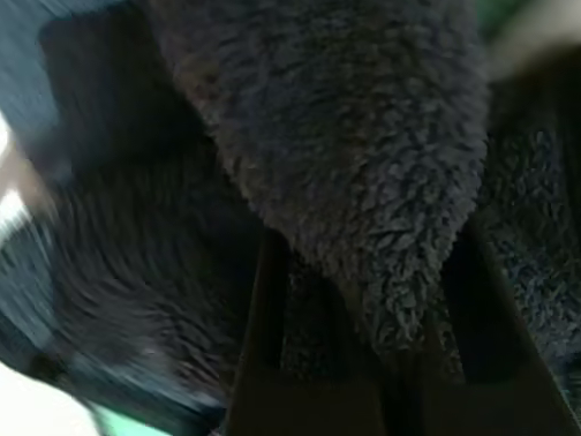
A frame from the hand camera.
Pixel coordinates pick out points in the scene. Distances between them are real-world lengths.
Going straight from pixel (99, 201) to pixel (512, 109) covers 75 millimetres.
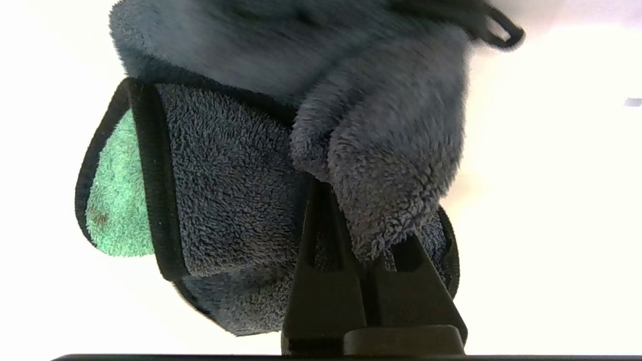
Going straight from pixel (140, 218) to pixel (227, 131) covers 48 millimetres.
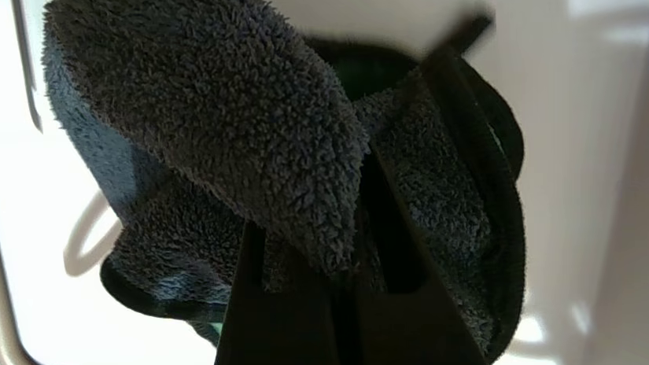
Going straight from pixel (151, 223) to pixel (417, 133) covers 70 millimetres.
